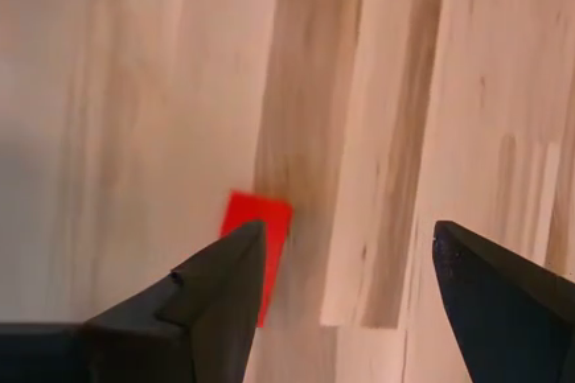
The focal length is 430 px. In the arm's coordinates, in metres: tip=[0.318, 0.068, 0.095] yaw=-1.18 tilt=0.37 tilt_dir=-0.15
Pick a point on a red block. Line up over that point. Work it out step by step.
Red block: pixel (250, 208)
Spot straight below the gripper: (297, 199)
Gap right in the picture ≈ -0.024 m
Gap up in the picture ≈ -0.002 m
Picture right, in the arm's axes = (cos(yaw), sin(yaw)) = (cos(-1.18), sin(-1.18)) = (0.381, -0.925)
Picture up, in the arm's axes = (-sin(yaw), cos(yaw)) = (0.925, 0.381)
Move = gap right × picture right + gap up × picture up = -0.024 × (0.381, -0.925) + (-0.002) × (0.925, 0.381) = (-0.011, 0.021) m
New position = tip + move = (0.318, 0.068) + (-0.011, 0.021) = (0.307, 0.089) m
Length of the move = √((-0.011)² + 0.021²) = 0.024 m
Lined up to begin with (within 0.02 m)? 0.024 ≥ 0.02, so no
